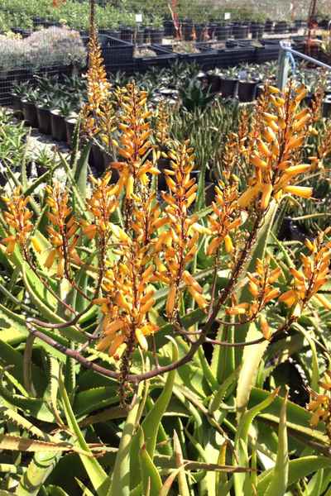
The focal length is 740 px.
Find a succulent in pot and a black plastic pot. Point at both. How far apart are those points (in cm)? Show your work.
Succulent in pot: pixel (59, 119), depth ≈ 493.3 cm
Black plastic pot: pixel (97, 160), depth ≈ 451.5 cm
Gap across the image ≈ 43.3 cm
Depth gap = 493.3 - 451.5 = 41.8 cm
Total distance = sqrt(gap across the image^2 + depth gap^2) = sqrt(43.3^2 + 41.8^2) = 60.2 cm
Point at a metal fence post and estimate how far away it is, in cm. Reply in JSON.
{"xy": [283, 66], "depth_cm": 353.5}
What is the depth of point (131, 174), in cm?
210.7
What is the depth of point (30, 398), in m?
2.304
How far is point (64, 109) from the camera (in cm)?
491.0
